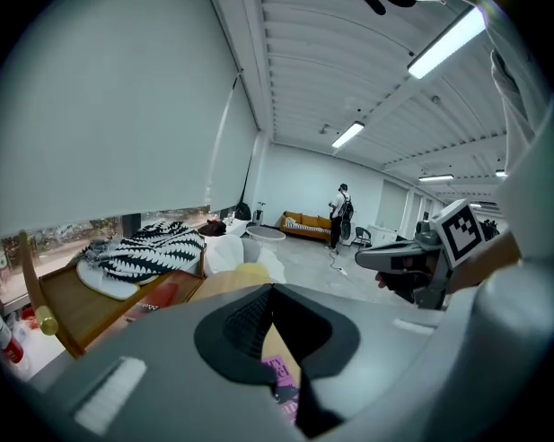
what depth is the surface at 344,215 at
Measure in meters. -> 3.344 m.
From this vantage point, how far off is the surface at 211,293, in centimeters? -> 59.7 cm.
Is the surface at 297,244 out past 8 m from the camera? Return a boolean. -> False
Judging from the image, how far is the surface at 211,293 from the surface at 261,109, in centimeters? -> 295.4 cm.
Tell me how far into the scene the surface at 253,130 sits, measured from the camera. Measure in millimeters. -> 2583 mm.
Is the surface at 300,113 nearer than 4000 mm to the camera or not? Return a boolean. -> True
